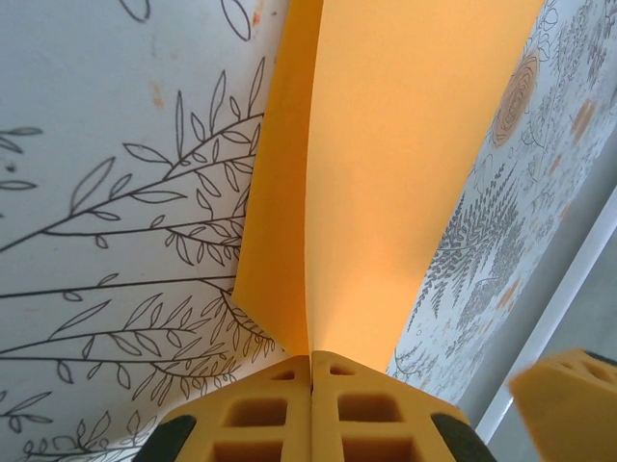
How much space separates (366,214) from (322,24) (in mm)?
52

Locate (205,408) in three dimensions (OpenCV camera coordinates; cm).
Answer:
(-1.7, 3.1, 6.6)

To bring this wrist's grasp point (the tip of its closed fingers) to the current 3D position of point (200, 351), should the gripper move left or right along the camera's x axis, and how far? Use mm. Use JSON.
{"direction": "left", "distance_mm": 25}

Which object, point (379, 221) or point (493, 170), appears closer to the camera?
point (379, 221)

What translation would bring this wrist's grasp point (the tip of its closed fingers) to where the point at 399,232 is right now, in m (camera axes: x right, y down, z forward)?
(0.030, -0.034, 0.033)

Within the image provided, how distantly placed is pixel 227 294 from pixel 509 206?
0.731 feet

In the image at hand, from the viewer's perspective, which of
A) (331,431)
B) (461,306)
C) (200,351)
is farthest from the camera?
(461,306)

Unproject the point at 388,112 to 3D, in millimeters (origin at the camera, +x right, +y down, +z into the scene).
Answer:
(20, -29, 92)

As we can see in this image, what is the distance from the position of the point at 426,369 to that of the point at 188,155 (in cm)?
27.4

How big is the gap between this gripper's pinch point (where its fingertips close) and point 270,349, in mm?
17

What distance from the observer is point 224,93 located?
6.0 centimetres

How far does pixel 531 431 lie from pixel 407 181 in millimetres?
106

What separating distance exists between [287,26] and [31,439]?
0.265 feet

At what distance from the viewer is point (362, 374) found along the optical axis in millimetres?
78

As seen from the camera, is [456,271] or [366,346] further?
[456,271]

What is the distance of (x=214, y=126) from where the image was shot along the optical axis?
6.2 centimetres

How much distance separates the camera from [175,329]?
75 mm

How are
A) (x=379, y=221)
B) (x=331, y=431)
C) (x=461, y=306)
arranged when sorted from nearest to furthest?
(x=331, y=431), (x=379, y=221), (x=461, y=306)

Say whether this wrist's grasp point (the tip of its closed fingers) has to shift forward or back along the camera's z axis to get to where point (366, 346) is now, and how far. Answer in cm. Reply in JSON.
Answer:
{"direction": "forward", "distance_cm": 5.2}

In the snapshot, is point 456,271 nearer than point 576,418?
No

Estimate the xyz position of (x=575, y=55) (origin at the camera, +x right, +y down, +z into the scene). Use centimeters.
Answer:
(14.6, -9.5, 20.3)

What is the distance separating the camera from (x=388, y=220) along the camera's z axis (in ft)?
0.382

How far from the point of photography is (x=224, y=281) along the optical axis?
0.261 feet

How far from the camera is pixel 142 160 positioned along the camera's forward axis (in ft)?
0.181

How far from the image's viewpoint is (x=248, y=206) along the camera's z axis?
0.075m

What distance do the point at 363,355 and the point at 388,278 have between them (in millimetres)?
34

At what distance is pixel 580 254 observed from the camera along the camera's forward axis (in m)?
0.579
